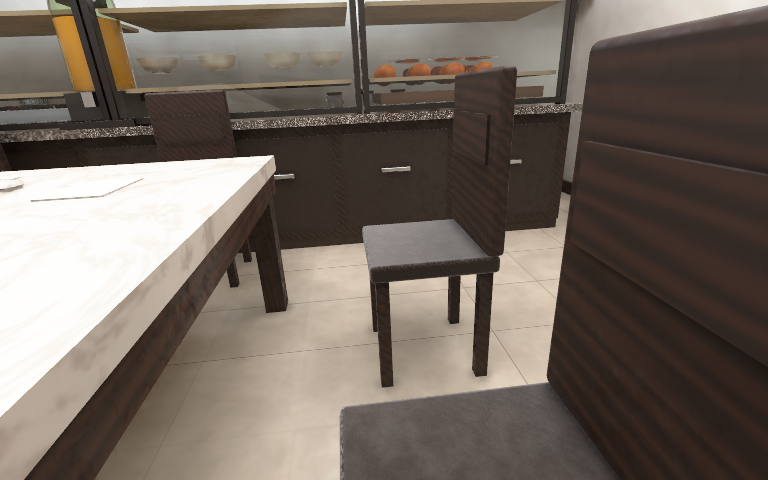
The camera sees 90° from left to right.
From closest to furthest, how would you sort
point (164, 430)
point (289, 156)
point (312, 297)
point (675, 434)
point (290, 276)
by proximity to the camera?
point (675, 434) → point (164, 430) → point (312, 297) → point (290, 276) → point (289, 156)

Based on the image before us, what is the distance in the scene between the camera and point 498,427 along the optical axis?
0.636 m

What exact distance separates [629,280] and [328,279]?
6.305ft

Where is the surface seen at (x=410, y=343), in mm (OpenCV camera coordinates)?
(116, 451, 1672)

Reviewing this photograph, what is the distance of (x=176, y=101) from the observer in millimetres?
2199

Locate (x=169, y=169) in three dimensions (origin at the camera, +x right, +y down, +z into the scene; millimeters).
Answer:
(-877, -288, 1569)

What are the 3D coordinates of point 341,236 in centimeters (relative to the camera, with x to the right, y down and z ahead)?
(-30.8, -2.5, 278.0)

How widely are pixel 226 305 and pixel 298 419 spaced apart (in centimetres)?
96.2

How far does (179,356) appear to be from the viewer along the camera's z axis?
1.658m

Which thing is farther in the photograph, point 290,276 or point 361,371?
point 290,276

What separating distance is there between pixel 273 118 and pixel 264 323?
132.6 centimetres

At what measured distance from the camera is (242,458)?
1.174 m

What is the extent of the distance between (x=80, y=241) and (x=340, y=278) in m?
1.568

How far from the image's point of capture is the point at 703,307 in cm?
37.3

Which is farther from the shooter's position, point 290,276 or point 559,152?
point 559,152

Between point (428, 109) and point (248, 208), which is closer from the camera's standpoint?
point (248, 208)

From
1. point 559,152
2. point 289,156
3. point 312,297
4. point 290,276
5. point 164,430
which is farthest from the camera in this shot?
point 559,152

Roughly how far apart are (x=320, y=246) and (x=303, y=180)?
1.639 feet

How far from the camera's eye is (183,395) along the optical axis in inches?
56.58

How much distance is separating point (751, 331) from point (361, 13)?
2400mm

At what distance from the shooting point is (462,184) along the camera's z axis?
147.0 centimetres

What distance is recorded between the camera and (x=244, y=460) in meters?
1.168

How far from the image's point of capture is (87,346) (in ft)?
1.517
